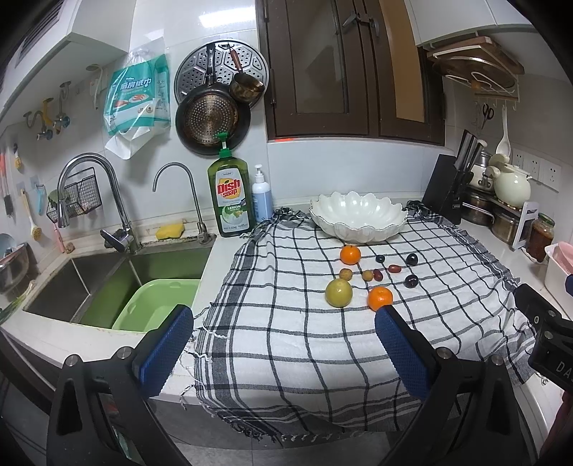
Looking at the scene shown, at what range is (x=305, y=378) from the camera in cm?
25.3

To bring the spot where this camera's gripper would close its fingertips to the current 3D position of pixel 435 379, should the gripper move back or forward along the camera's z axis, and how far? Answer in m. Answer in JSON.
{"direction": "back", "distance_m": 0.077}

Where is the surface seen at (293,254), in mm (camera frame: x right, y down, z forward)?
(23, 26, 529)

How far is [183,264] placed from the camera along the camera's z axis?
652mm

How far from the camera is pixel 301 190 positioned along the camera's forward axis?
715mm

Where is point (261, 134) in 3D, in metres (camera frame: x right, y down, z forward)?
(-0.067, -0.333, 0.614)

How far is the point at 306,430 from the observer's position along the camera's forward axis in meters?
0.28

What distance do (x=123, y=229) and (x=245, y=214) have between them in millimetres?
443

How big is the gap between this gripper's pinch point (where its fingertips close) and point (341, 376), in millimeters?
200

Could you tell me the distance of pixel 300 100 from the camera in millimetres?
635

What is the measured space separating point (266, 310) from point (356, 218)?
0.45m

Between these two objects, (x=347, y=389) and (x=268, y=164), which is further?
(x=268, y=164)

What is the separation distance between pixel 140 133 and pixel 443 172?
0.97 meters

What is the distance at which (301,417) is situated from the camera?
0.26 meters

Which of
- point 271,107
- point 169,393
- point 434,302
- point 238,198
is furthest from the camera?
point 271,107

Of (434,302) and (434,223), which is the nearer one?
(434,302)

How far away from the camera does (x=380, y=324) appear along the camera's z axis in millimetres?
106

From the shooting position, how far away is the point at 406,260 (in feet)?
1.49

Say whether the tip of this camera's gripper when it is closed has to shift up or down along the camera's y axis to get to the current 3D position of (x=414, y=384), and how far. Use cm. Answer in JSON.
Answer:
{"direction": "down", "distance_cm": 2.1}

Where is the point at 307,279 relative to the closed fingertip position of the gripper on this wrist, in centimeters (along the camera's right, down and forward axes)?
(4.7, 3.8, 31.1)

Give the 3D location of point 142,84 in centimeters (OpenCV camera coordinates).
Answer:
(-42.5, -47.8, 42.7)

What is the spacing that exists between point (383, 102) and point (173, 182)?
0.81 m

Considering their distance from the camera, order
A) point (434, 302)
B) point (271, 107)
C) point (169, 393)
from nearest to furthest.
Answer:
point (169, 393) → point (434, 302) → point (271, 107)

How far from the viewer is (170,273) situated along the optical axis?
66.8cm

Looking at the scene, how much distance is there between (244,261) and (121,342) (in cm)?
33.0

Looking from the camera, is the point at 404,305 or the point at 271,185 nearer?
the point at 404,305

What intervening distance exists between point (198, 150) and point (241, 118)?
162 millimetres
